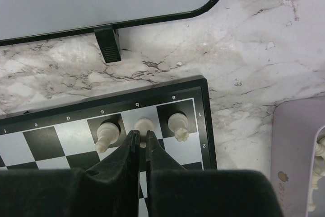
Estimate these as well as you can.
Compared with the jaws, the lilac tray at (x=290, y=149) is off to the right.
